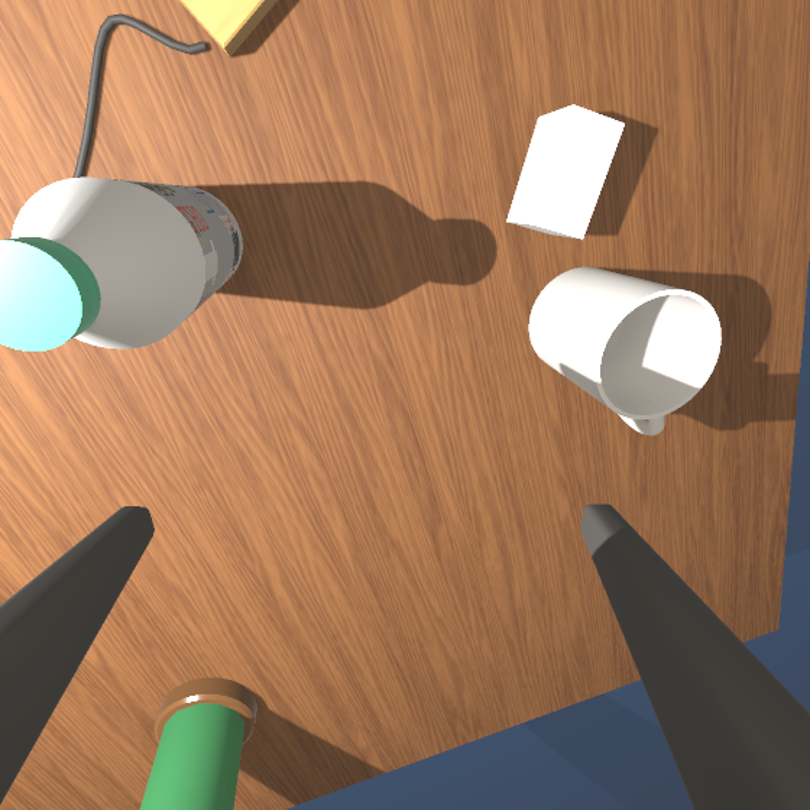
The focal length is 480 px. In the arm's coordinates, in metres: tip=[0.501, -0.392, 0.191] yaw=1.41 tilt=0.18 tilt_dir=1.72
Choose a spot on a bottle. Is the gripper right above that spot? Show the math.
Bottle: at (114, 265)
Going straight down, the gripper lands at: (333, 311)
Gap right in the image ≈ -0.073 m
Gap up in the image ≈ 0.054 m
Image right, in the arm's axes = (cos(yaw), sin(yaw)) = (cos(1.41), sin(1.41)) = (0.160, 0.987)
Image up, in the arm's axes = (-sin(yaw), cos(yaw)) = (-0.987, 0.160)
Move = gap right · image right + gap up · image up = -0.073 · (0.160, 0.987) + 0.054 · (-0.987, 0.160) = (-0.065, -0.063) m
Goal = tip + move = (0.501, -0.392) + (-0.065, -0.063) = (0.436, -0.455) m
Distance to move = √((-0.065)² + (-0.063)²) = 0.091 m
Lined up (within 0.02 m)? 0.091 ≥ 0.02, so no
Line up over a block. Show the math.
Block: at (564, 171)
Going straight down, the gripper lands at: (333, 311)
Gap right in the image ≈ 0.141 m
Gap up in the image ≈ 0.088 m
Image right, in the arm's axes = (cos(yaw), sin(yaw)) = (cos(1.41), sin(1.41)) = (0.160, 0.987)
Image up, in the arm's axes = (-sin(yaw), cos(yaw)) = (-0.987, 0.160)
Move = gap right · image right + gap up · image up = 0.141 · (0.160, 0.987) + 0.088 · (-0.987, 0.160) = (-0.064, 0.153) m
Goal = tip + move = (0.501, -0.392) + (-0.064, 0.153) = (0.437, -0.239) m
Distance to move = √((-0.064)² + 0.153²) = 0.166 m
Lined up before moving (within 0.02 m)? 0.166 ≥ 0.02, so no
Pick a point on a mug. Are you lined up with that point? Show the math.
Mug: at (637, 352)
Going straight down, the gripper lands at: (333, 311)
Gap right in the image ≈ 0.222 m
Gap up in the image ≈ -0.034 m
Image right, in the arm's axes = (cos(yaw), sin(yaw)) = (cos(1.41), sin(1.41)) = (0.160, 0.987)
Image up, in the arm's axes = (-sin(yaw), cos(yaw)) = (-0.987, 0.160)
Move = gap right · image right + gap up · image up = 0.222 · (0.160, 0.987) + (-0.034) · (-0.987, 0.160) = (0.069, 0.214) m
Goal = tip + move = (0.501, -0.392) + (0.069, 0.214) = (0.570, -0.178) m
Distance to move = √(0.069² + 0.214²) = 0.225 m
Lined up (within 0.02 m)? 0.225 ≥ 0.02, so no
